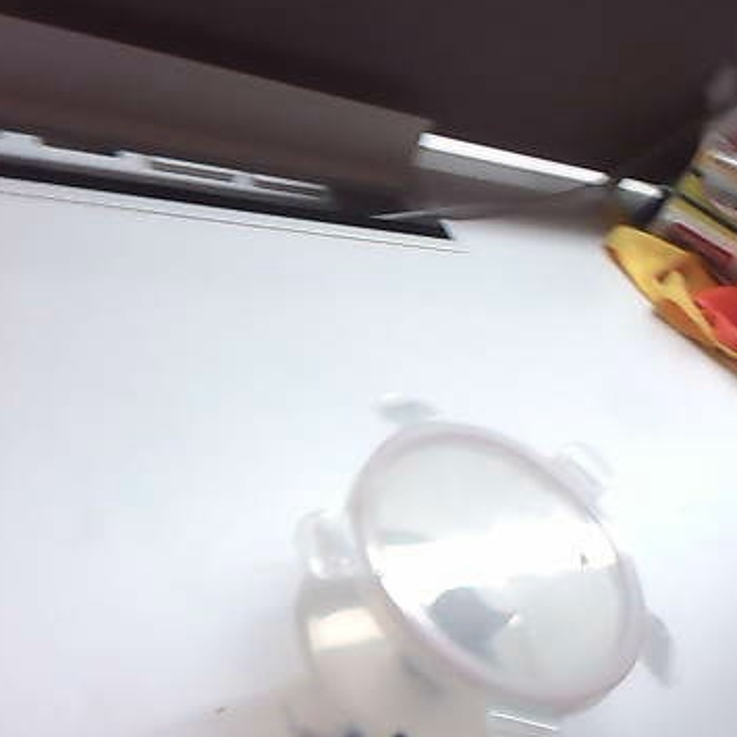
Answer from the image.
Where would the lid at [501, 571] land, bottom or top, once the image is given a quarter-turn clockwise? Bottom
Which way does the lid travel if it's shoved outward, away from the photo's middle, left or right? Right
